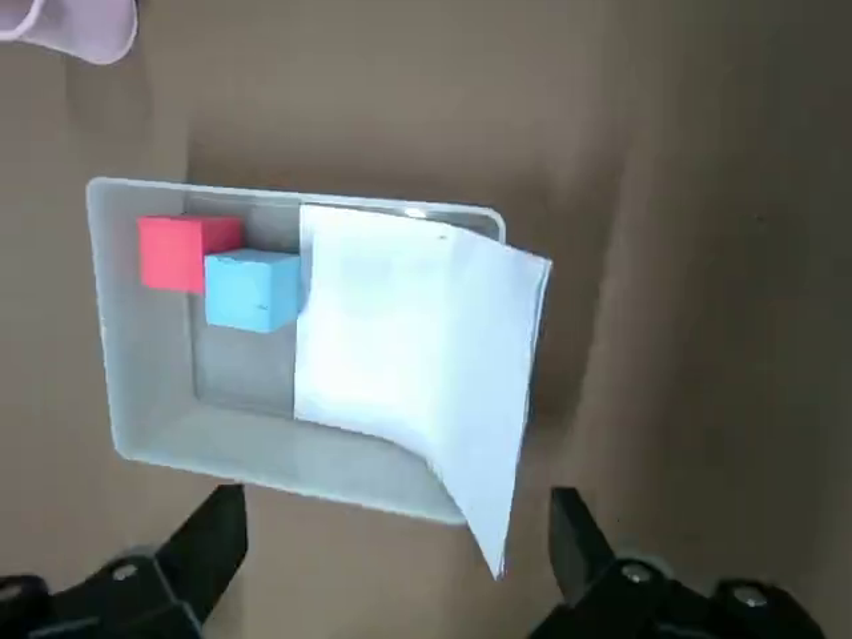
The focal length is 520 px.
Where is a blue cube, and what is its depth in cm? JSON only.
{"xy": [252, 289], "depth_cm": 42.8}
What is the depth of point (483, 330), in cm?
36.7
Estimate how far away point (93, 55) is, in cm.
44.2
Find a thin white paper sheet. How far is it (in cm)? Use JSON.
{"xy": [386, 332], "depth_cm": 47.7}
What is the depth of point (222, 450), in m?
0.471
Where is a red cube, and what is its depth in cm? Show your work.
Position in the image: (187, 252)
Edge pixels: (191, 216), (191, 292)
Span in pixels = 292 - 216 = 76 px
True span: about 6.4 cm
Distance = focal length * true span / span in pixels = 520 * 6.4 / 76 = 43.8 cm
